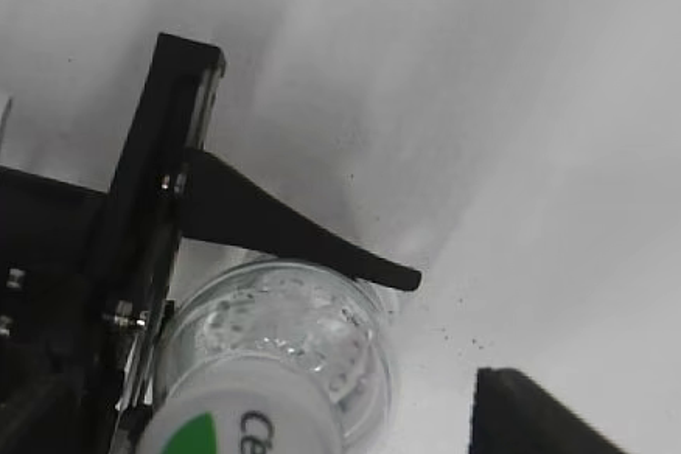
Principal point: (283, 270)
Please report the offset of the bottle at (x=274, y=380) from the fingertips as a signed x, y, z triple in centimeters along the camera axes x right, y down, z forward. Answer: (0.0, -0.9, -0.8)
